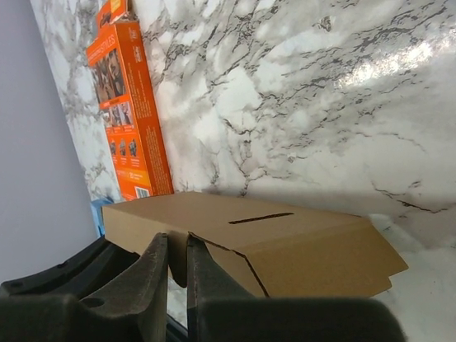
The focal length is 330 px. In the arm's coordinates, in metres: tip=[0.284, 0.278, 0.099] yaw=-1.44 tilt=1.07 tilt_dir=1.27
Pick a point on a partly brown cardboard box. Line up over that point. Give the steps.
Partly brown cardboard box: at (283, 250)
Spot straight below the gripper: (235, 222)
Error right in the picture ~ 0.037 m
Error up in the picture ~ 0.008 m (measured in the arm's xy plane; from this camera angle, the point appears below the landing spot)
Picture right, in the arm's axes = (cos(yaw), sin(yaw)) = (cos(-1.44), sin(-1.44)) = (0.130, -0.991)
Picture up, in the arm's axes = (-sin(yaw), cos(yaw)) = (0.991, 0.130)
Move = error right * picture right + error up * picture up = 0.037 * (0.130, -0.991) + 0.008 * (0.991, 0.130) = (0.013, -0.036) m
New position = tip + move = (0.284, 0.278) + (0.013, -0.036) = (0.297, 0.242) m
Length of the move = sqrt(0.013**2 + (-0.036)**2) = 0.038 m
Already lined up (within 0.02 m)? 0.038 >= 0.02, so no
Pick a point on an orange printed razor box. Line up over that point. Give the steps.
Orange printed razor box: at (115, 55)
Spot straight below the gripper: (235, 222)
Error right in the picture ~ -0.201 m
Error up in the picture ~ 0.065 m
Picture right, in the arm's axes = (cos(yaw), sin(yaw)) = (cos(-1.44), sin(-1.44)) = (0.130, -0.991)
Picture up, in the arm's axes = (-sin(yaw), cos(yaw)) = (0.991, 0.130)
Move = error right * picture right + error up * picture up = -0.201 * (0.130, -0.991) + 0.065 * (0.991, 0.130) = (0.038, 0.208) m
New position = tip + move = (0.284, 0.278) + (0.038, 0.208) = (0.322, 0.486) m
Length of the move = sqrt(0.038**2 + 0.208**2) = 0.211 m
Already lined up (within 0.02 m)? 0.211 >= 0.02, so no
